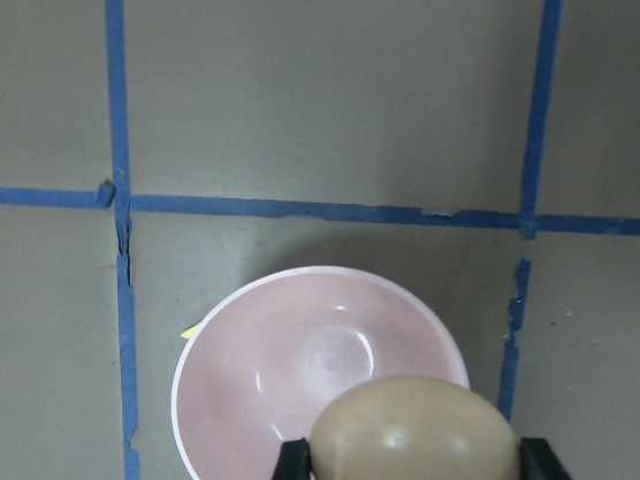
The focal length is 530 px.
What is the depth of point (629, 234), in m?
0.315
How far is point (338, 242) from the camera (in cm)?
31.6
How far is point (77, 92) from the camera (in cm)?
29.7
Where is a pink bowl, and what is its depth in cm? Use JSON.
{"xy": [303, 334], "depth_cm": 32.0}
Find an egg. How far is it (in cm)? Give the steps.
Position in the image: (416, 455)
Endpoints: (311, 457), (518, 457)
Size in pixels = 518 - 311 = 207 px
Actual size ≈ 5.6 cm
Distance from the camera = focal length * actual size / size in pixels = 530 * 5.6 / 207 = 14.3 cm
